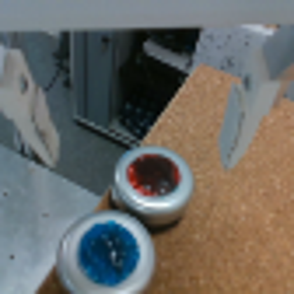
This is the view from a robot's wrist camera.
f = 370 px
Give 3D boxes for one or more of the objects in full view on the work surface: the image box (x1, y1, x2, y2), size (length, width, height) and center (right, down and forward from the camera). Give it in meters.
1. silver container blue contents: [112, 147, 192, 228], [0.063, 0.062, 0.040], [0.003, 0.037, 0.311] m

